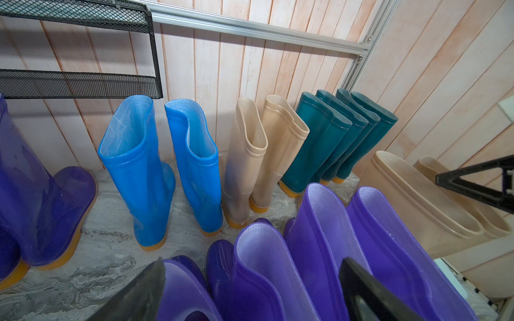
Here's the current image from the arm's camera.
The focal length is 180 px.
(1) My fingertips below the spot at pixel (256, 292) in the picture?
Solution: no
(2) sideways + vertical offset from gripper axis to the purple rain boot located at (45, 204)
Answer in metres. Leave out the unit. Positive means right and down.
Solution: [-0.361, 0.112]
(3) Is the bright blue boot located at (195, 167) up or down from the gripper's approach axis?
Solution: down
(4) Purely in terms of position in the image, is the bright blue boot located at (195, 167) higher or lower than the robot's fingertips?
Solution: higher
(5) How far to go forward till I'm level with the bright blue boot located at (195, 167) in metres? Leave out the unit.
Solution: 0.165
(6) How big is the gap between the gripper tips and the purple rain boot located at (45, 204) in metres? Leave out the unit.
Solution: 0.422
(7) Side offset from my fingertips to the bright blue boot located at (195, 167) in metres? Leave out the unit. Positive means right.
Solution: -0.081
